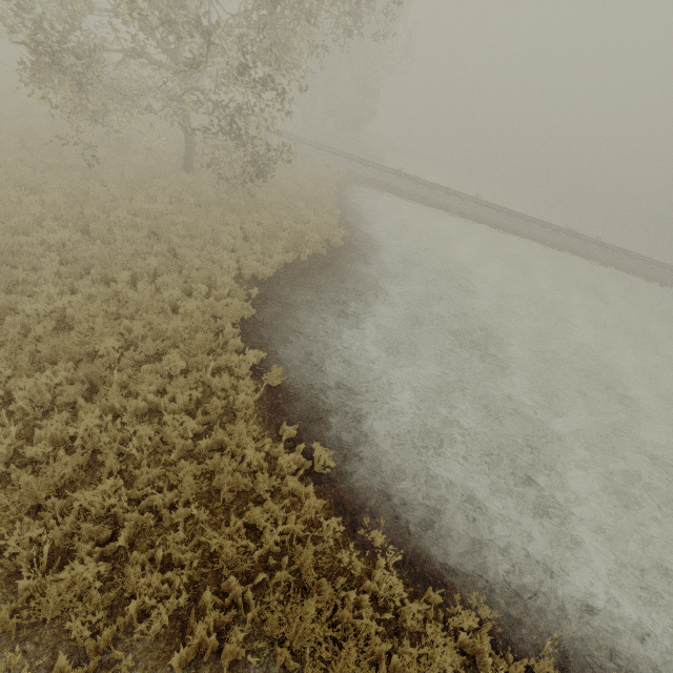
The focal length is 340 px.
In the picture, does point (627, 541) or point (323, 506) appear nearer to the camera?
point (323, 506)

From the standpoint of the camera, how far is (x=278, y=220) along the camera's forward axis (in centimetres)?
1406

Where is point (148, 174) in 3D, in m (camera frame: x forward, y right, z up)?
(14.14, -7.89, 6.83)

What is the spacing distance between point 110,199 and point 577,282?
2709 centimetres

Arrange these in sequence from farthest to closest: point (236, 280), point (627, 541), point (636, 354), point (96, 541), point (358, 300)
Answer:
point (636, 354)
point (358, 300)
point (236, 280)
point (627, 541)
point (96, 541)

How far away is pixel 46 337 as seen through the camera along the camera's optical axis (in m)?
6.70

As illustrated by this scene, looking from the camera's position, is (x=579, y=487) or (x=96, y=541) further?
(x=579, y=487)

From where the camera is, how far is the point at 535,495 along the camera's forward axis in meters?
7.68

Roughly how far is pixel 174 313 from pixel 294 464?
487 cm

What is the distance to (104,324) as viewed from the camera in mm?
6949

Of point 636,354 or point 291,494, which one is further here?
point 636,354

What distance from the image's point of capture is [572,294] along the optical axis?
20.5 metres

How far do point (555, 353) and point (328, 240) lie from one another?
10534 mm

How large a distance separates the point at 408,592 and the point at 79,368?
22.2ft

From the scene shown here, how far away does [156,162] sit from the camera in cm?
1586

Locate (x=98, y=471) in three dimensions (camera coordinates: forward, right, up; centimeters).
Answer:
(506, -358, -203)

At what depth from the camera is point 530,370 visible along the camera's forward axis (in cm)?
1188

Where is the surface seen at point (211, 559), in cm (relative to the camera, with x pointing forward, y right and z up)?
(483, -179, -321)

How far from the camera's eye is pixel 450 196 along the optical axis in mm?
27188

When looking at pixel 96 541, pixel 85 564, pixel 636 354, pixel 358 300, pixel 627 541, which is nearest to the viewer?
pixel 85 564

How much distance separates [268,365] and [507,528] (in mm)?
6138

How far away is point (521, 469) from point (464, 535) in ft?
9.28

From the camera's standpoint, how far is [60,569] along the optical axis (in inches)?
170
